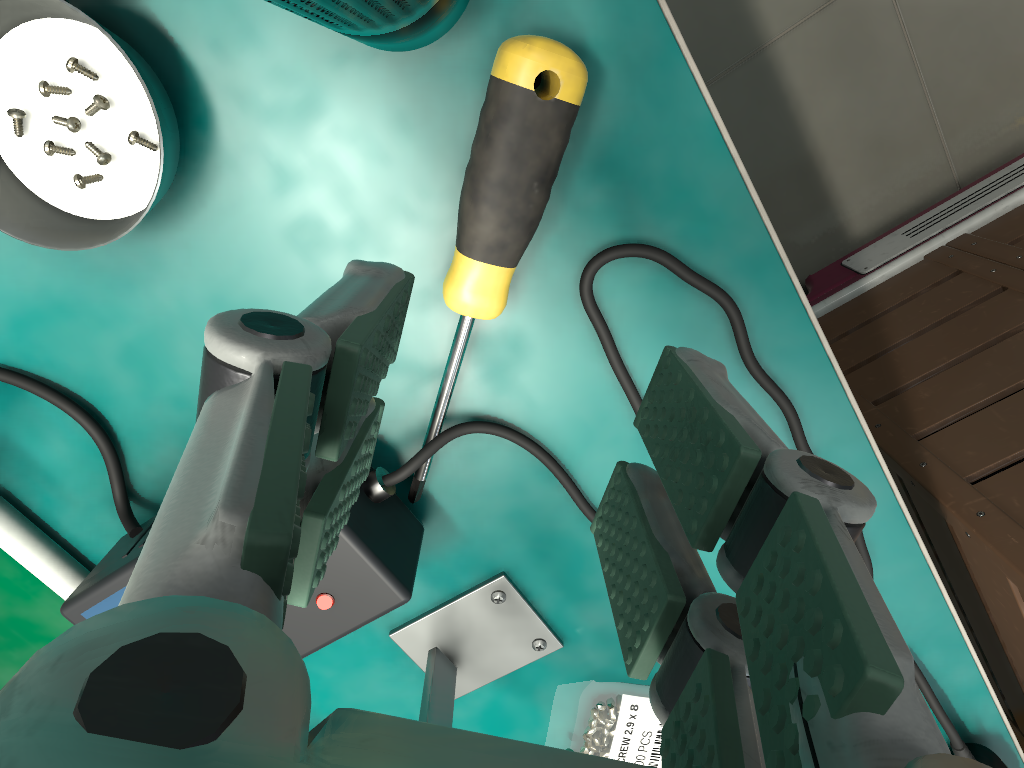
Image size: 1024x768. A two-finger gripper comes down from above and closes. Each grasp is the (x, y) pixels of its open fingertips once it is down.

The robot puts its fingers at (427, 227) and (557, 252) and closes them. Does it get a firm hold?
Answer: Yes

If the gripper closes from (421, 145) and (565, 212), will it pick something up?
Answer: No

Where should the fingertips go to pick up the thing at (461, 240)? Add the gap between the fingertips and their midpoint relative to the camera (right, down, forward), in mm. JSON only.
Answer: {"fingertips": [[405, 191], [623, 150]], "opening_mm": 85, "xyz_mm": [0, -81, 240]}

